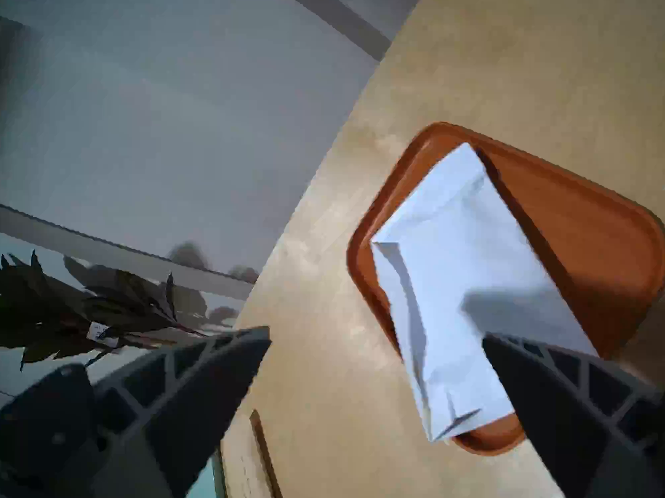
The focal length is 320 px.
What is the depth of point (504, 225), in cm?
20.1
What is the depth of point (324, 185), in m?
0.46
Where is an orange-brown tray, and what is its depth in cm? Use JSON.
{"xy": [603, 249], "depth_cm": 16.7}
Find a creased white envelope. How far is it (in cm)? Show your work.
Position in the image: (461, 274)
Opposite edges: (395, 333), (532, 250)
Apparent span = sqrt((532 - 395)^2 + (333 - 250)^2) = 160 px
Real span: about 10.6 cm
Depth = focal length * real span / apparent span = 320 * 10.6 / 160 = 21.2 cm
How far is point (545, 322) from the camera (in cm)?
16.5
